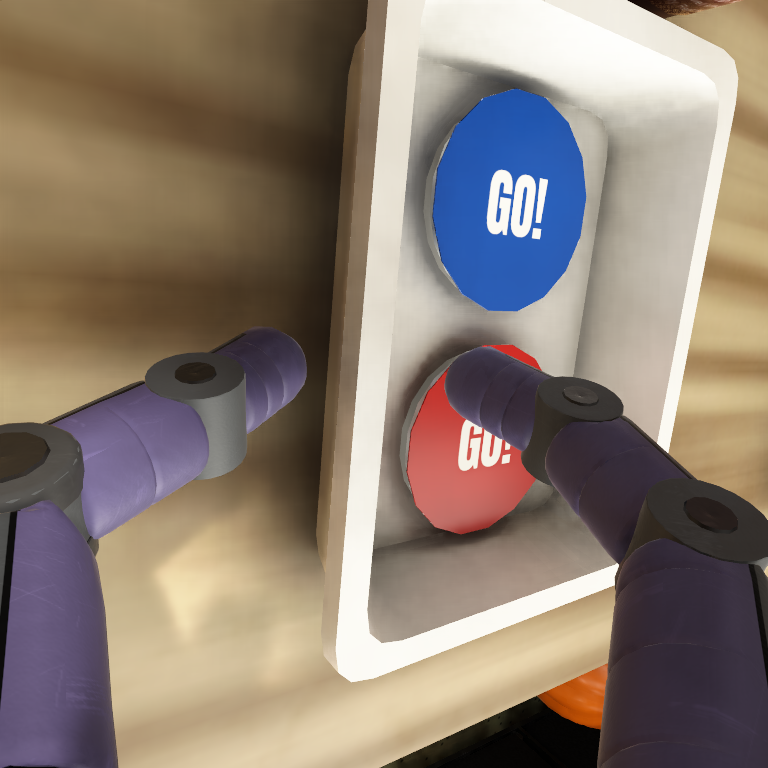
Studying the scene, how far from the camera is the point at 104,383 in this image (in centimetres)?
13.6

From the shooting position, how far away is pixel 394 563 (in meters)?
0.18

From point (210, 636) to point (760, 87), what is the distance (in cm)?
29.1

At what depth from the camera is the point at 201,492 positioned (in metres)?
0.15

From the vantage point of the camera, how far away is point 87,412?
3.83 inches

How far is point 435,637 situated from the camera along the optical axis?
0.539 feet

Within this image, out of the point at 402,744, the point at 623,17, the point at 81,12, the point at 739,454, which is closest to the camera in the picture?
the point at 81,12

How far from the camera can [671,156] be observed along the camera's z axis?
194 mm

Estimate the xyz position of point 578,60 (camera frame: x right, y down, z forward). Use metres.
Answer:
(0.051, -0.085, 0.164)

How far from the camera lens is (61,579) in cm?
7.1

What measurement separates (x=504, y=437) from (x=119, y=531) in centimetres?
9.1

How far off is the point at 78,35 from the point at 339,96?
5.8cm

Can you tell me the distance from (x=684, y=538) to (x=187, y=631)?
0.13 meters

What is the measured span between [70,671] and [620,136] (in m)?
0.21

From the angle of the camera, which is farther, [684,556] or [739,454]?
[739,454]

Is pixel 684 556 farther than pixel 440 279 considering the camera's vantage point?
No

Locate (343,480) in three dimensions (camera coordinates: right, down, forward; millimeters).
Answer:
(-9, 21, 138)

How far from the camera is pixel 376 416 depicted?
137mm

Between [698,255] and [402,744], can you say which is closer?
[698,255]

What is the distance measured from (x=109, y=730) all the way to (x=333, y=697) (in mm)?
149

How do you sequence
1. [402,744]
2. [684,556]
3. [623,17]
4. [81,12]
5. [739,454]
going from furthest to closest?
1. [739,454]
2. [402,744]
3. [623,17]
4. [81,12]
5. [684,556]

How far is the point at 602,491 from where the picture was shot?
0.328 feet

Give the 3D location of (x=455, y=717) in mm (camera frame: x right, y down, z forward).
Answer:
(27, 125, 234)
